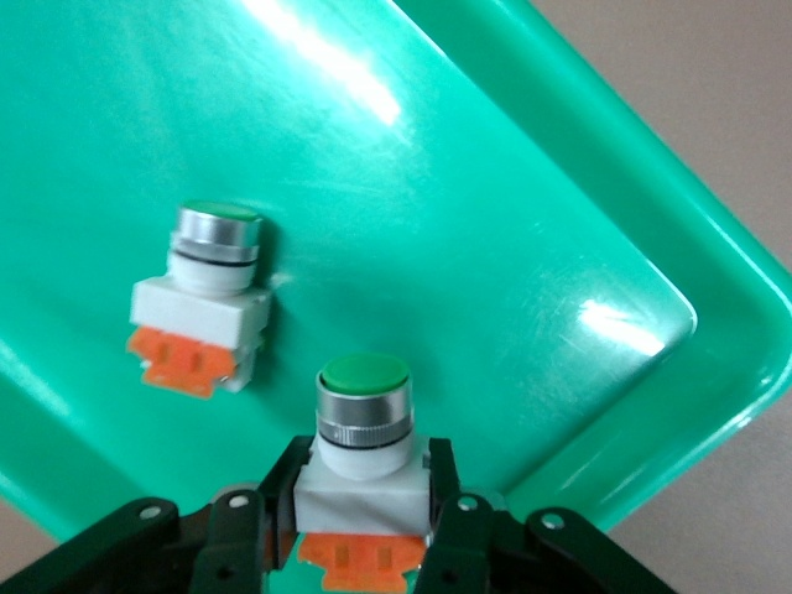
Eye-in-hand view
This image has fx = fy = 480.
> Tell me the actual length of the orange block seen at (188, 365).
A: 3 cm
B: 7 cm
A: 3 cm
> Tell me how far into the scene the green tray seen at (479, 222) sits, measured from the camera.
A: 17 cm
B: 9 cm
A: 17 cm
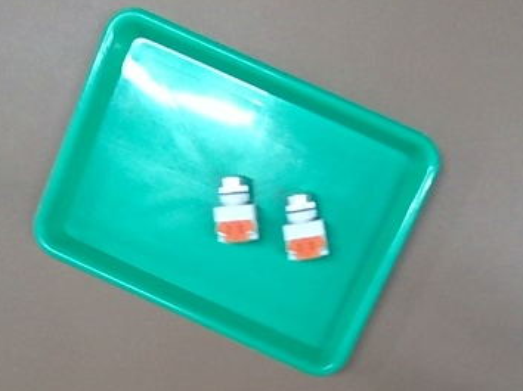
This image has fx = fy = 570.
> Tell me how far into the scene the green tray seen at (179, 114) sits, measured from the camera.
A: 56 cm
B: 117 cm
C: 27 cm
A: 56 cm
